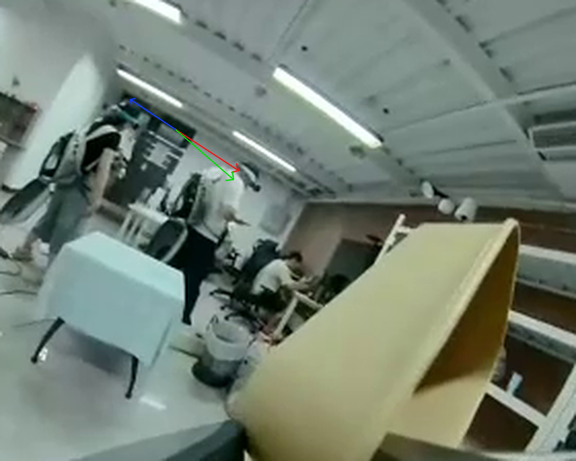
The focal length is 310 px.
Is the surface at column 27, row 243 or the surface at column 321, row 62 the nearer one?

the surface at column 27, row 243

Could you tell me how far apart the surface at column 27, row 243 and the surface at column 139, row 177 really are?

3.44 metres

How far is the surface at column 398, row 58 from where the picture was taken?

2.38 metres

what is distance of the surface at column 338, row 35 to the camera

2.50 metres

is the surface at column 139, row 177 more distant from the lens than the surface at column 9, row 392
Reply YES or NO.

YES

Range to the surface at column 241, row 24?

2.97 metres

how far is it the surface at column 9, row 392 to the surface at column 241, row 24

3.56 metres

